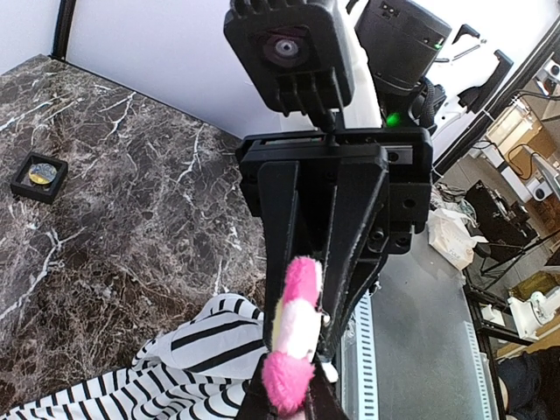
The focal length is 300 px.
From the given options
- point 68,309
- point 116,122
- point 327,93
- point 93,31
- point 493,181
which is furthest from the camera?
point 493,181

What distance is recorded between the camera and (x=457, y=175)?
12.588ft

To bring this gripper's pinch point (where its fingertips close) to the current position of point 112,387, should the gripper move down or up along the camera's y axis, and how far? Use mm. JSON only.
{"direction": "down", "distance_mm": 128}

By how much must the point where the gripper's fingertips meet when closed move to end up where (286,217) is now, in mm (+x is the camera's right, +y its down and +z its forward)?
(1, -50, 29)

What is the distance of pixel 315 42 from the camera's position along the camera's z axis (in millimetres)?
85

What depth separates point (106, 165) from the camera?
41.7 cm

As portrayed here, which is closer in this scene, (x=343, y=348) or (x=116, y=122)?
(x=343, y=348)

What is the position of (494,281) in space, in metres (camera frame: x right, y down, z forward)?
(2.441, 0.831, 2.691)

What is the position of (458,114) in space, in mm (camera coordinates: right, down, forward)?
(276, -142, 388)

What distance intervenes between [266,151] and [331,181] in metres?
0.036

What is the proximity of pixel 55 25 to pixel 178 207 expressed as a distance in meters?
0.590

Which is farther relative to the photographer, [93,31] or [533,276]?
[533,276]

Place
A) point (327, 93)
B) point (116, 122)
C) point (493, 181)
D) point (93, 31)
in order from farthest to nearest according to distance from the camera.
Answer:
1. point (493, 181)
2. point (93, 31)
3. point (116, 122)
4. point (327, 93)

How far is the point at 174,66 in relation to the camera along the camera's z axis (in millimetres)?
591

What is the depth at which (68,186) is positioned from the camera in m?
0.359

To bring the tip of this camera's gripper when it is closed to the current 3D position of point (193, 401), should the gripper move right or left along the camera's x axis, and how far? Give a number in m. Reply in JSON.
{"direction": "left", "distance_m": 0.089}

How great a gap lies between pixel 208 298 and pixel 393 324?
340 millimetres

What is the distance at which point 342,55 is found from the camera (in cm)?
8.9

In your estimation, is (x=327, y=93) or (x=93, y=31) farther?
(x=93, y=31)

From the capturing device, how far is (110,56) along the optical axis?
0.574 meters

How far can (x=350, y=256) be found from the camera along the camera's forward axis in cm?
10.7

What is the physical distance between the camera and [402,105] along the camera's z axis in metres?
0.215

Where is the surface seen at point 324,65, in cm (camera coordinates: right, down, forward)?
(1.6, -4.8, 9.4)

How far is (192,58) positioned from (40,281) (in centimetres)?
52.1

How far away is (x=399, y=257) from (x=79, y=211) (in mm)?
630

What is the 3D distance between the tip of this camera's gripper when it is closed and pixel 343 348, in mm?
368

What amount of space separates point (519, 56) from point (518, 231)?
3.361 metres
